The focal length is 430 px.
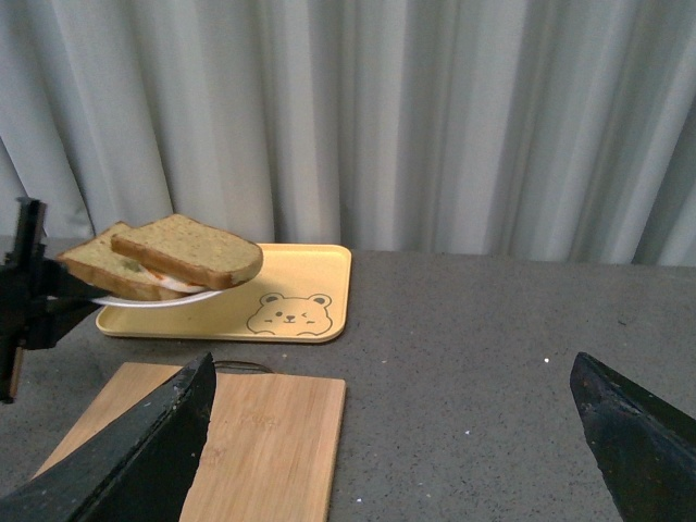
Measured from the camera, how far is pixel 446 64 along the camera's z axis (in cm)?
60.5

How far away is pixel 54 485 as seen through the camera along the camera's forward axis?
0.202 ft

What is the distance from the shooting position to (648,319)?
0.55m

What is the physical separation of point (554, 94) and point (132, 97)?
0.60 metres

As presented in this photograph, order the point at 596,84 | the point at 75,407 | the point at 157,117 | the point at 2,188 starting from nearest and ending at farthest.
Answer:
the point at 75,407, the point at 596,84, the point at 157,117, the point at 2,188

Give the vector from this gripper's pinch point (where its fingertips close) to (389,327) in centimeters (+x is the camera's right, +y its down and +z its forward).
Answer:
(4.3, 5.4, 43.7)

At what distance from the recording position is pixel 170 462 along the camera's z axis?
7.9 centimetres

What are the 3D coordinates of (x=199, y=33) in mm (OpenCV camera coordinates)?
(-190, -297, 547)

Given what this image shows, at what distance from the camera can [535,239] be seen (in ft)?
2.31

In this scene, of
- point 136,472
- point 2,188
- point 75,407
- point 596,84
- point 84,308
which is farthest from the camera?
point 2,188

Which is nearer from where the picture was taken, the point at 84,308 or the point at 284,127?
the point at 84,308

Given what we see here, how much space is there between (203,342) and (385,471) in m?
0.27

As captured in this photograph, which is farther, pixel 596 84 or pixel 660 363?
pixel 596 84

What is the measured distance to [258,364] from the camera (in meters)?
0.47

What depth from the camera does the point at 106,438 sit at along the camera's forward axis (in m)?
0.07

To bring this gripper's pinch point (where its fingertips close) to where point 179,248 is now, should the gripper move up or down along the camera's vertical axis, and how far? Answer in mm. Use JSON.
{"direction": "up", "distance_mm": 41}

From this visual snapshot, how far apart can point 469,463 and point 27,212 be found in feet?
1.37

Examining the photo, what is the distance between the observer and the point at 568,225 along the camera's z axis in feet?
2.20

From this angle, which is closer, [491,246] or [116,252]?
[116,252]

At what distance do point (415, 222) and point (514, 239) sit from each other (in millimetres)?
171

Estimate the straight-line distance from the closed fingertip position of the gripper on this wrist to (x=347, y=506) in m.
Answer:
0.30

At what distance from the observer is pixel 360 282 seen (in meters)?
0.63

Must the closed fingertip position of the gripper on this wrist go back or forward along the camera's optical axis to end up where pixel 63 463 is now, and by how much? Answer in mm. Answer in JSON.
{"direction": "back", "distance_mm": 35}

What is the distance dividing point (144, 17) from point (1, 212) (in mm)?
425

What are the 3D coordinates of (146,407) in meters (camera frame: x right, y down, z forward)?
(-0.037, 0.026, 0.078)

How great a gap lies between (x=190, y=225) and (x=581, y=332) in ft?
1.61

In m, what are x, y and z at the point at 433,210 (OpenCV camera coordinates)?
(0.140, -0.092, 0.716)
